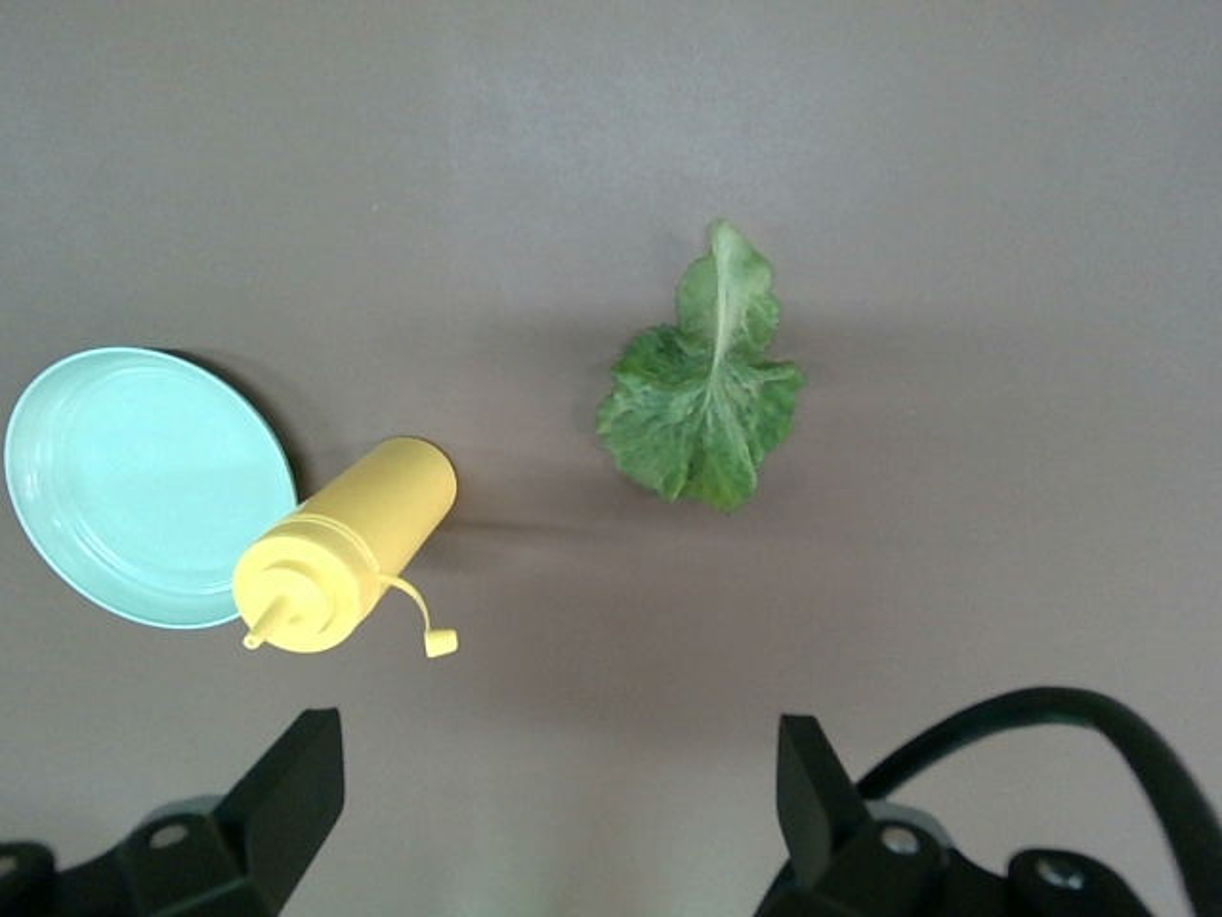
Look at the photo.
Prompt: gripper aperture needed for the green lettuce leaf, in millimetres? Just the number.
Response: 107

